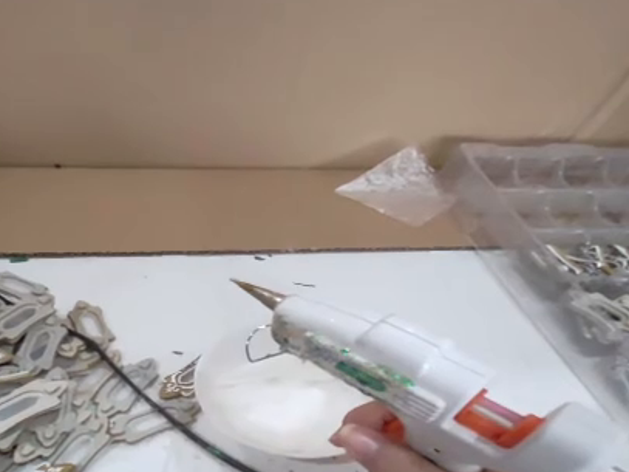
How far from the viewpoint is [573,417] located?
4.89 inches

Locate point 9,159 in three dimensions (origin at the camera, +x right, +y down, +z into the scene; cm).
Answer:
(-29.7, -9.6, 48.9)

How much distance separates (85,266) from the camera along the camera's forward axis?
37.8 centimetres

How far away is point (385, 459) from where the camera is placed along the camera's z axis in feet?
0.501

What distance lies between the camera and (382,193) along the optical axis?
0.544 metres

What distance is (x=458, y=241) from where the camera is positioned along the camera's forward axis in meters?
0.491

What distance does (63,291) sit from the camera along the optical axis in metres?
0.343

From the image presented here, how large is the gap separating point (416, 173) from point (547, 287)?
0.700 feet

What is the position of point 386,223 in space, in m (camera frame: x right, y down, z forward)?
(0.064, -0.010, 0.503)

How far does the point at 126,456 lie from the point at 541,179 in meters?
0.532

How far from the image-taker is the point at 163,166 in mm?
525

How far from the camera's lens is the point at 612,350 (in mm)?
354

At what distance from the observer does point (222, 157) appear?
21.21 inches

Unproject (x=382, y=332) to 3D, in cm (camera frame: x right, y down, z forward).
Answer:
(2.1, 3.8, 14.7)
